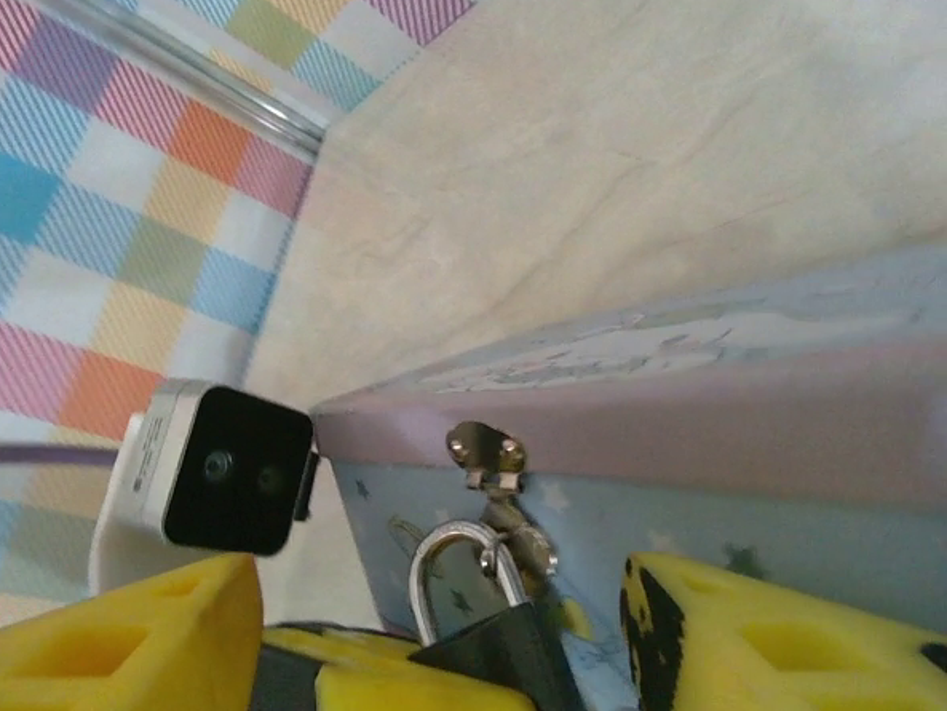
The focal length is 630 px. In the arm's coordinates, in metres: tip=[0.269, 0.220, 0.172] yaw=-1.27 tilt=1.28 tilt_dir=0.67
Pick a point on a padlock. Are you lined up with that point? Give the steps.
Padlock: at (511, 651)
Going straight down, the gripper lands at: (880, 691)
Error right in the image: about -0.013 m
Error up in the image: about -0.003 m
Image right, in the arm's axes = (cos(yaw), sin(yaw)) = (cos(-1.27), sin(-1.27)) = (0.296, -0.955)
Image up, in the arm's axes = (-sin(yaw), cos(yaw)) = (0.955, 0.296)
Move = error right * image right + error up * image up = -0.013 * (0.296, -0.955) + (-0.003) * (0.955, 0.296) = (-0.007, 0.012) m
Target = tip + move = (0.269, 0.220) + (-0.007, 0.012) = (0.262, 0.232) m
Distance to move = sqrt((-0.007)^2 + 0.012^2) = 0.014 m
Lined up (within 0.02 m)? 0.014 < 0.02, so yes
